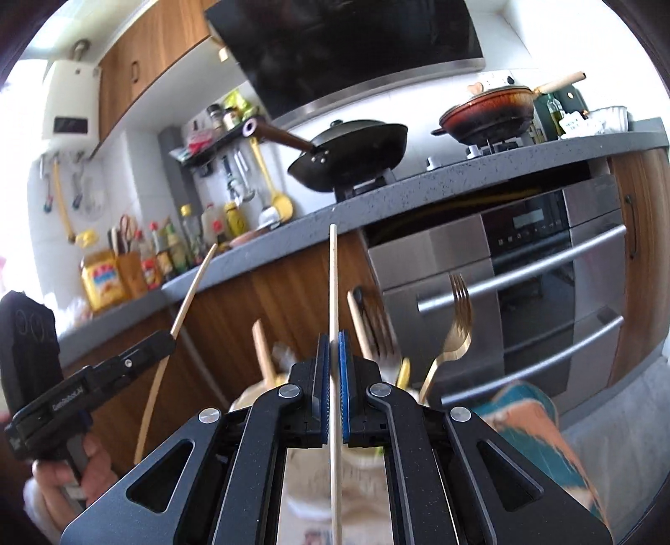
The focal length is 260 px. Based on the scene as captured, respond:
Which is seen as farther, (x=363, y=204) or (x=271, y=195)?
(x=271, y=195)

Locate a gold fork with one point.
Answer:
(454, 331)

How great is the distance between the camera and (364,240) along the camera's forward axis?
0.42 metres

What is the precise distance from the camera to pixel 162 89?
0.64 metres

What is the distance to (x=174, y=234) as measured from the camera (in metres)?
0.85

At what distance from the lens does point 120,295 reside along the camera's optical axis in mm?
691

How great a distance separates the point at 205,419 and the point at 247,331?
1.546ft

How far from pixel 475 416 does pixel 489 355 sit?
0.46m

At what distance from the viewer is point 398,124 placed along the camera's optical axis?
54.3cm

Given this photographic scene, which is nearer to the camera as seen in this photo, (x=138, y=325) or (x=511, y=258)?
(x=511, y=258)

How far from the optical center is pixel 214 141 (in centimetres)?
84.6

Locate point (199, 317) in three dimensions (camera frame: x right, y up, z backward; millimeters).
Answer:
(-308, -92, -524)

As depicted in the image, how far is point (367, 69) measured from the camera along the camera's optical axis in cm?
70.5

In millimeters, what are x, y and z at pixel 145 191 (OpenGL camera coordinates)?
(-796, 357, -824)

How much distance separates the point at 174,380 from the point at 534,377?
780mm

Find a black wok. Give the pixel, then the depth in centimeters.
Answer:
[352, 155], 55.2 centimeters

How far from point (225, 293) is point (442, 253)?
0.41 metres

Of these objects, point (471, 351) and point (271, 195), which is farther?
point (271, 195)

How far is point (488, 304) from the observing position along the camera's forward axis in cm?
39.7
